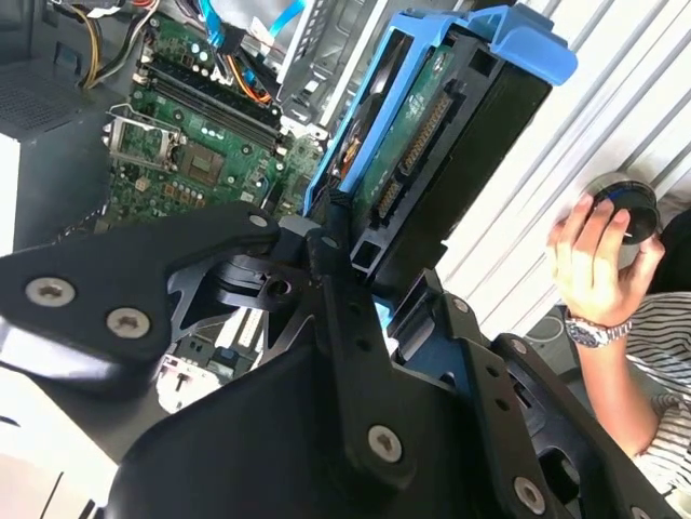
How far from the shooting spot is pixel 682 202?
65.9cm

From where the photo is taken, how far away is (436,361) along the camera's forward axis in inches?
4.26

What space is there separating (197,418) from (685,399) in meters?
0.790

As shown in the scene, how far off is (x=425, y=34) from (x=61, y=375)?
0.137 meters

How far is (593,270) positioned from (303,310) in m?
0.420

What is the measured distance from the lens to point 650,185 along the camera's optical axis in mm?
440

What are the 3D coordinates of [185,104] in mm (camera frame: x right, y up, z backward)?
(-157, 152, -422)

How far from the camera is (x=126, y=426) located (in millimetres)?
62

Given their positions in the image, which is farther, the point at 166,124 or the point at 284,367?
the point at 166,124

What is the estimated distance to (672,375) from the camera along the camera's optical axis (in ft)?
2.375

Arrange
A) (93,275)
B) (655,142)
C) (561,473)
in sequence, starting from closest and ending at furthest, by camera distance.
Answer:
(93,275)
(561,473)
(655,142)

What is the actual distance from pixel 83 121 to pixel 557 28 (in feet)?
1.419

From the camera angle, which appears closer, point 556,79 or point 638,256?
point 556,79

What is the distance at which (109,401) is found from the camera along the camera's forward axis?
0.064 metres

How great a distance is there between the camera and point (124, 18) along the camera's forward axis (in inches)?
15.61

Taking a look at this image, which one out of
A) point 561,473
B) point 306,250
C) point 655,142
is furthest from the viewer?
point 655,142

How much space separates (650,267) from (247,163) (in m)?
0.432

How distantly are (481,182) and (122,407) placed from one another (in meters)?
0.102

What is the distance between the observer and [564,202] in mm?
466

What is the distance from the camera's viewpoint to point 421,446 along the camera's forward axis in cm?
7.4

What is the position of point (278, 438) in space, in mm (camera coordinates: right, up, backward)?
(-10, -28, -65)

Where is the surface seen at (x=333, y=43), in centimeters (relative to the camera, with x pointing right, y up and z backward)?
(-1.0, 19.7, -39.4)

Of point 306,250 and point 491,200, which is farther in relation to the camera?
point 491,200
